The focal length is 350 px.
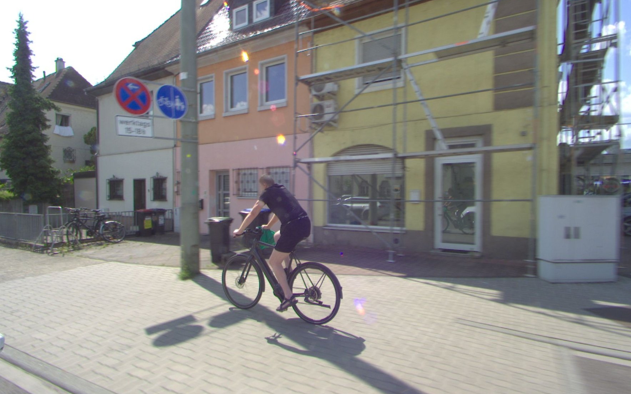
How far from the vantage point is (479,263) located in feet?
24.0

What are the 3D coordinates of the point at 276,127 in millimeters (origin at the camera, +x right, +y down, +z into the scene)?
(-1203, -2106, 11024)

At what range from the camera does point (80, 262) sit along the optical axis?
26.1 feet

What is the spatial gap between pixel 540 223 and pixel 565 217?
0.40m

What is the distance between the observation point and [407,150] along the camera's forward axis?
8726mm

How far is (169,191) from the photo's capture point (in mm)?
13729

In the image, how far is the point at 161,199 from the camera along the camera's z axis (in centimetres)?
1418

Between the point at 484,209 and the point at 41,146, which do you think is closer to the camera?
the point at 484,209

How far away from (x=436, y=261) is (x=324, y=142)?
4408 millimetres

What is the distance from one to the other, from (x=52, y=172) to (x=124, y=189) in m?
5.70

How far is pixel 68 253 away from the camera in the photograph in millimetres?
9163

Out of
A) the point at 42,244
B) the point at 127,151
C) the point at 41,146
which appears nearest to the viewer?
the point at 42,244

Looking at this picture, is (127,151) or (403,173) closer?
(403,173)

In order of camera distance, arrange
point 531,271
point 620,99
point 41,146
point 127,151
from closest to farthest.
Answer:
point 531,271, point 620,99, point 127,151, point 41,146

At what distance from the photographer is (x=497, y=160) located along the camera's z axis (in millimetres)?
7677

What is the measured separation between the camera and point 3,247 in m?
10.5

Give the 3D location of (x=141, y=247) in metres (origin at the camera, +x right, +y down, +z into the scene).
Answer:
(-4.83, 1.36, 9.72)

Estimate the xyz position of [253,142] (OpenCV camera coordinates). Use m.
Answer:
(-2.03, -1.70, 11.46)

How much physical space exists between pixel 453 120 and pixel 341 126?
298cm

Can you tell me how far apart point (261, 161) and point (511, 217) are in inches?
284

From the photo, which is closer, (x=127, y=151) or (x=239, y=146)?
(x=239, y=146)

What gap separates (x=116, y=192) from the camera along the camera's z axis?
636 inches

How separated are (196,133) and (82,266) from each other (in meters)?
3.86
